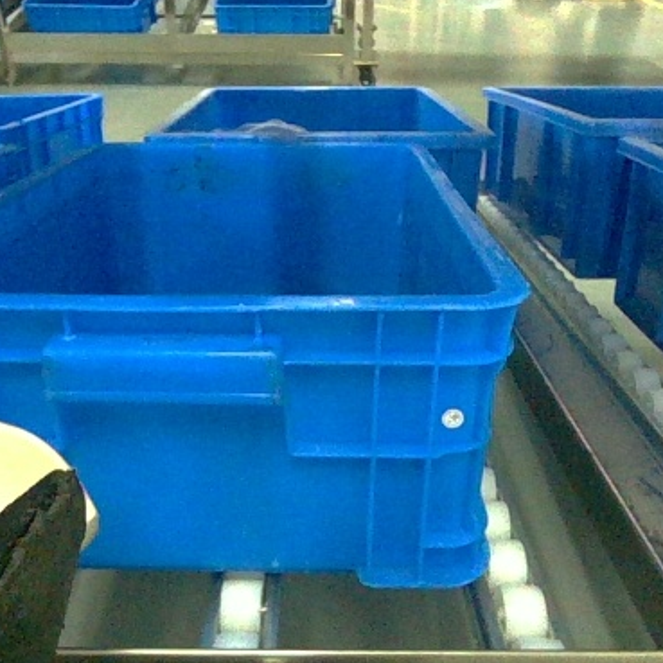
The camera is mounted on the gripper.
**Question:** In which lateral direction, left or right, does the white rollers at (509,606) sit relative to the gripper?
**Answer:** right

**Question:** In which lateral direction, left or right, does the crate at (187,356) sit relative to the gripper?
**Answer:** left

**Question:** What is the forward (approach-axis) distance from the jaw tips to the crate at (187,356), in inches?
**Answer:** 7.2 inches

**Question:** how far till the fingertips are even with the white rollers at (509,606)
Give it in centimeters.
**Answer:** 17.9 centimeters

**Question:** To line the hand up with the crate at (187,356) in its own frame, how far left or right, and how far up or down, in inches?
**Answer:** 2.5 inches to the left / 3.6 inches down

